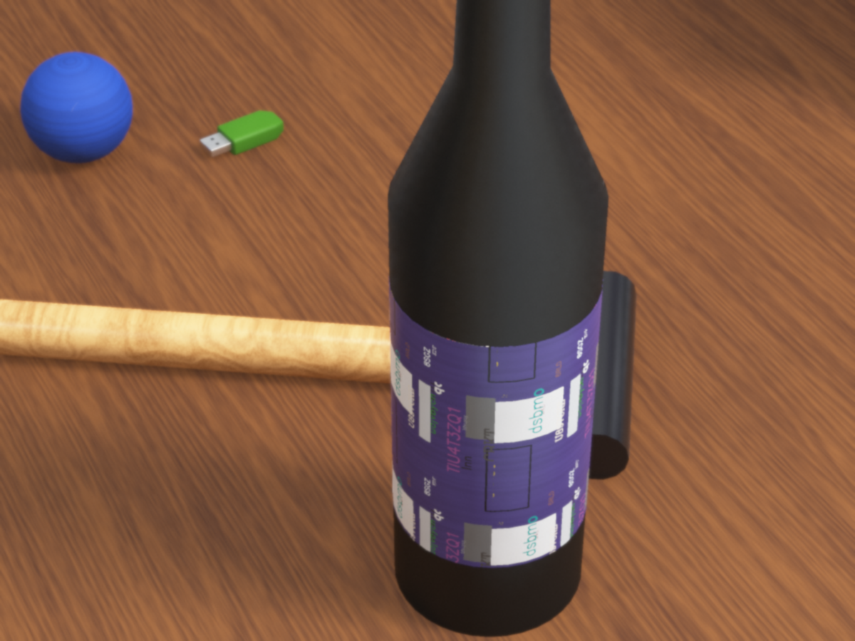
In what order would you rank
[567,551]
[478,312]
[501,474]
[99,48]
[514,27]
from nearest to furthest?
[514,27] < [478,312] < [501,474] < [567,551] < [99,48]

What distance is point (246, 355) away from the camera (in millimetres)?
849

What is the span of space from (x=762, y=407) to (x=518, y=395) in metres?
0.217

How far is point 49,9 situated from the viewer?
1.109m

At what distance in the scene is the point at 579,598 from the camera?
2.500 feet

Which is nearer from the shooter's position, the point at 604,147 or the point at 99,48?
the point at 604,147

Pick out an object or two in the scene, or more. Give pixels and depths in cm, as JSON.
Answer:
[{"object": "plug", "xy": [244, 134], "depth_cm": 99.4}]

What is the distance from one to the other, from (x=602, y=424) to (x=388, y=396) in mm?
105

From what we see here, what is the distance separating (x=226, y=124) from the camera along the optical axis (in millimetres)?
1000

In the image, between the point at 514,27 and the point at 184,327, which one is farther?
the point at 184,327

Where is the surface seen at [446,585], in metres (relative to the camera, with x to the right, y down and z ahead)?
(0.007, 0.102, 0.734)

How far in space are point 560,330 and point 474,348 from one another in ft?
0.099

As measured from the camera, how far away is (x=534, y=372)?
66.0 centimetres

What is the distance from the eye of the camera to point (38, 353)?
86.2 cm

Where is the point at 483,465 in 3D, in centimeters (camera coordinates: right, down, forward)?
(2.0, 5.2, 68.7)

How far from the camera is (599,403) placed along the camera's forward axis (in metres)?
0.811

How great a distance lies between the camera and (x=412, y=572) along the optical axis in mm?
746

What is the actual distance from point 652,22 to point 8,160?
37.3cm
